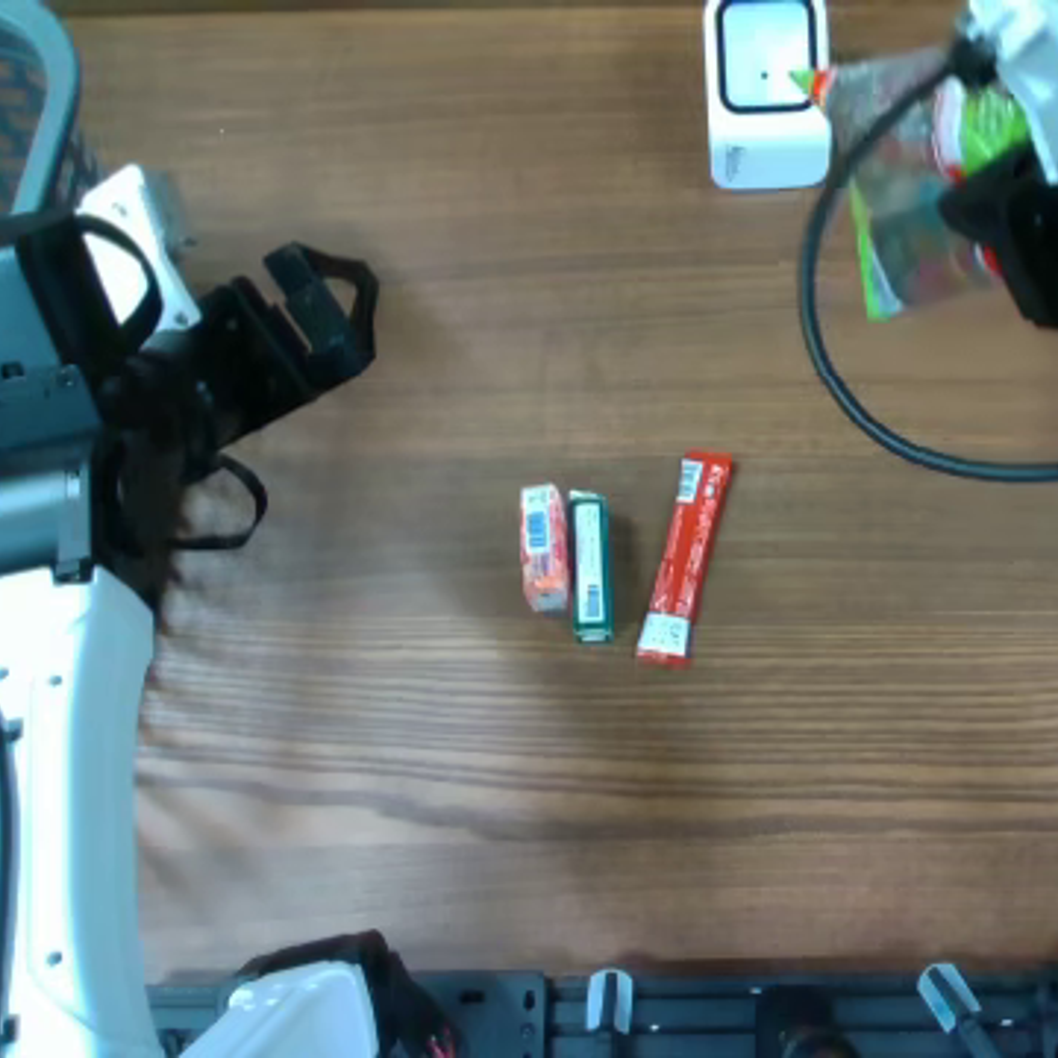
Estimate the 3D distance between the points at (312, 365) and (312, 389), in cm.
1.4
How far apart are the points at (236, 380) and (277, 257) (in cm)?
6.3
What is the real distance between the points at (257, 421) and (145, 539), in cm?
15.6
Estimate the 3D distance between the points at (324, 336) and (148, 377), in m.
0.088
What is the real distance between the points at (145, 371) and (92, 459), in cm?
10.9
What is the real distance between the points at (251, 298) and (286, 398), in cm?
4.9
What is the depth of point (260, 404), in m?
0.646
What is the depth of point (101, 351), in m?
0.545
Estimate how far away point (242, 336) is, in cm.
63.1
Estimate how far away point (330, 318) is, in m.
0.640
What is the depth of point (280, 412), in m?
0.646
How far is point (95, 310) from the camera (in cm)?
54.2
